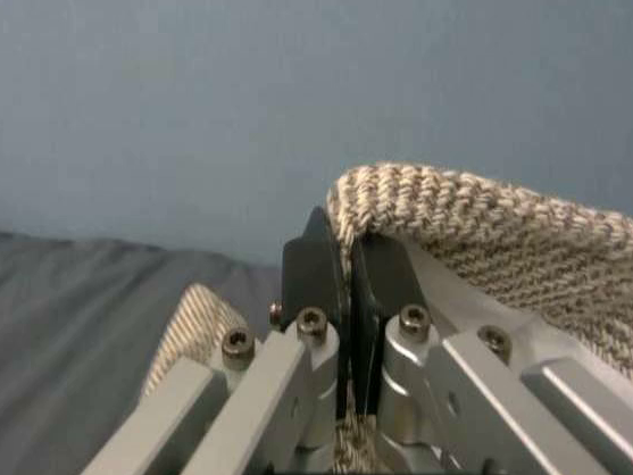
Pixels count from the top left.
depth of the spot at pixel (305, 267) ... 107 mm
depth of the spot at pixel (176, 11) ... 429 mm
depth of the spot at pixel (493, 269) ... 124 mm
